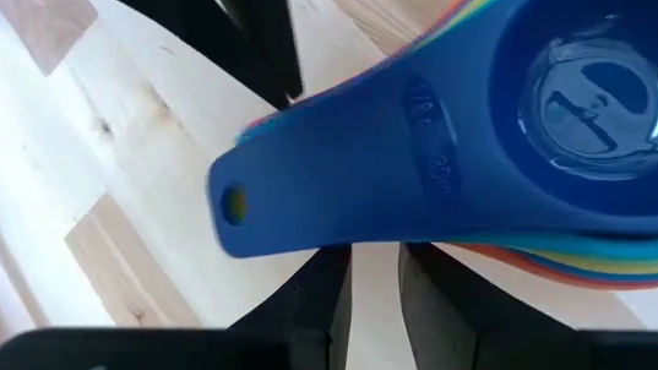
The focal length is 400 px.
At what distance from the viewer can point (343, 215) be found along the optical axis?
0.084 m

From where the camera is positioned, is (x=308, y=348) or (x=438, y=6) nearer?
(x=308, y=348)

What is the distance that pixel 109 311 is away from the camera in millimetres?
194

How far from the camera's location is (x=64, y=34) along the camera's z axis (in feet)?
0.686

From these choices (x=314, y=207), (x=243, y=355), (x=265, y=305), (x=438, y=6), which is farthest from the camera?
(x=438, y=6)

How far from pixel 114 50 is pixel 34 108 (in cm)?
6.0

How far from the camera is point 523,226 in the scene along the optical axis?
2.76 inches

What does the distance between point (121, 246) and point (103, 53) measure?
97 mm

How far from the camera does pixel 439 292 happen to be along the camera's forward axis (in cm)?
7.3

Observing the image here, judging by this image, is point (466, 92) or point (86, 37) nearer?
point (466, 92)

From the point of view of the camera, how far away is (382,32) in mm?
156

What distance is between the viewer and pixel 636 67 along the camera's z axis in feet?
0.280

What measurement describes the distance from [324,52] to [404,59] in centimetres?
9.4

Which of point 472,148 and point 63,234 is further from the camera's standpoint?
point 63,234

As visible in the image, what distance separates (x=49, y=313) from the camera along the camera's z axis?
0.206m

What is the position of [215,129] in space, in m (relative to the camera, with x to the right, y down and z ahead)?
(-0.051, -0.025, 0.178)

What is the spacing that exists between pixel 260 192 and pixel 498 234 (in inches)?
2.07

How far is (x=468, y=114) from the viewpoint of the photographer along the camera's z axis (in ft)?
0.235

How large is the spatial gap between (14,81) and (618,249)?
280 mm

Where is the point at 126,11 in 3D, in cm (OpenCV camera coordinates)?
(-10.0, -8.6, 19.6)

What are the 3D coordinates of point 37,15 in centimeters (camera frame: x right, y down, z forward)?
(-15.8, -9.2, 21.6)

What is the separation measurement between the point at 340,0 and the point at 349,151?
0.345ft

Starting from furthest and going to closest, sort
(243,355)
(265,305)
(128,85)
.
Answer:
1. (128,85)
2. (265,305)
3. (243,355)
